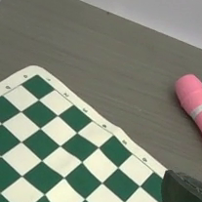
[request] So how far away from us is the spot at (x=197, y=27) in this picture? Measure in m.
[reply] 0.831 metres, roughly.
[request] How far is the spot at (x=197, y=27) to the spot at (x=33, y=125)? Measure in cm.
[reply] I'd say 41.7 centimetres.
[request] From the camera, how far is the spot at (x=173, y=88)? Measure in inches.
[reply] 28.4 inches from the camera.
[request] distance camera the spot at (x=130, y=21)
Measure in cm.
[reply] 81.9 centimetres from the camera.
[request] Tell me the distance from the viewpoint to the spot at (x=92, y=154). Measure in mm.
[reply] Estimated at 560 millimetres.
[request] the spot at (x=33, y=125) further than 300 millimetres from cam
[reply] Yes
